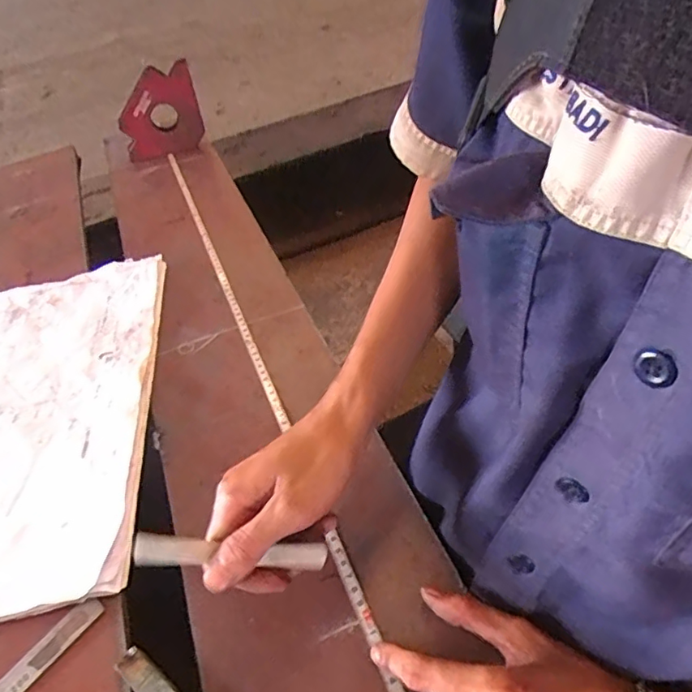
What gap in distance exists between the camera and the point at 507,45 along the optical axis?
0.220 meters

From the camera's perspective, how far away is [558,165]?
0.183 metres

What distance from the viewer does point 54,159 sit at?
992 millimetres

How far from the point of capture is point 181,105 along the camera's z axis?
91.7 cm

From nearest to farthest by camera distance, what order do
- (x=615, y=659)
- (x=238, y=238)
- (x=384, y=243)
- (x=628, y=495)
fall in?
1. (x=628, y=495)
2. (x=615, y=659)
3. (x=238, y=238)
4. (x=384, y=243)

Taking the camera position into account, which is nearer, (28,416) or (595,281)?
(595,281)

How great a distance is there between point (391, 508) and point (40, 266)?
2.095ft

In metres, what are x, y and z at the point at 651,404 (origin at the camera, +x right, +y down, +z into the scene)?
(0.110, 0.021, 0.196)

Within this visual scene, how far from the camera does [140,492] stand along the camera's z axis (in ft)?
1.457

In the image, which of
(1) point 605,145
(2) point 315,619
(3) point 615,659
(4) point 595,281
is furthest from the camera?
(2) point 315,619

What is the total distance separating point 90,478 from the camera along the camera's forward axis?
45.4cm

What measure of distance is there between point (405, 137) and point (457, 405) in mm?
186

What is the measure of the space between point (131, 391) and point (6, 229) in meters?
0.440

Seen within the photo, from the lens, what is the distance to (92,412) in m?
0.507

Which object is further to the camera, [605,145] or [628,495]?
[628,495]

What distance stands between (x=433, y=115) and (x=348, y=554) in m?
0.304

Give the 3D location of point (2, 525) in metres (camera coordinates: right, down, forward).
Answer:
(-0.272, 0.142, 0.428)

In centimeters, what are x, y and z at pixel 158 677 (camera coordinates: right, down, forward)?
(-11.6, 20.5, 33.4)

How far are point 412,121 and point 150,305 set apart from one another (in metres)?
0.378

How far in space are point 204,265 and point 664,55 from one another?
23.46 inches

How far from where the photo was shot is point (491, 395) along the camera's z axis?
0.300m

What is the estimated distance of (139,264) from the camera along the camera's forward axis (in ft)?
2.185

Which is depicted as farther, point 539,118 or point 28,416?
point 28,416
